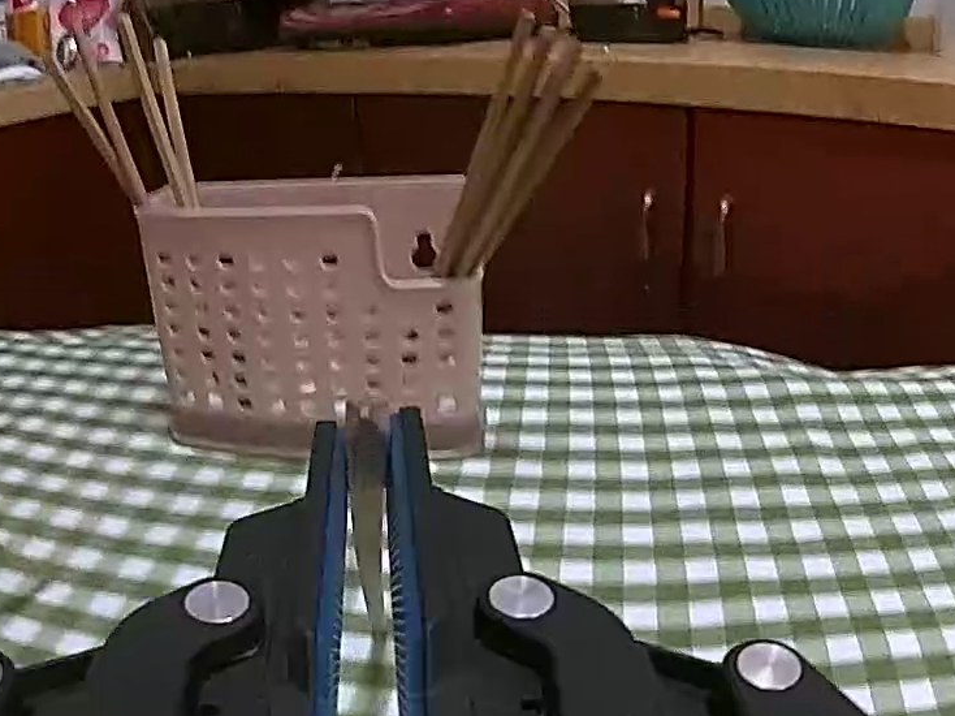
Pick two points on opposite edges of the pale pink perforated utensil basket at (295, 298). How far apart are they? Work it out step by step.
Real size ~ 18.2 cm
Edges: (155, 319), (481, 313)
Apparent size = sqrt((481 - 155)**2 + (319 - 313)**2) = 326 px
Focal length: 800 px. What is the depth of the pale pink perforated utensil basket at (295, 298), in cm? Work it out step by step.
Distance from the camera = focal length * real size / apparent size = 800 * 18.2 / 326 = 44.7 cm
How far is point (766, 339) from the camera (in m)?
0.674
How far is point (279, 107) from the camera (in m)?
0.948
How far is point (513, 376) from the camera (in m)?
0.527
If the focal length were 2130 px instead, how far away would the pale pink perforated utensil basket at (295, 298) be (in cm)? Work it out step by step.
Distance from the camera = focal length * real size / apparent size = 2130 * 18.2 / 326 = 118.9 cm
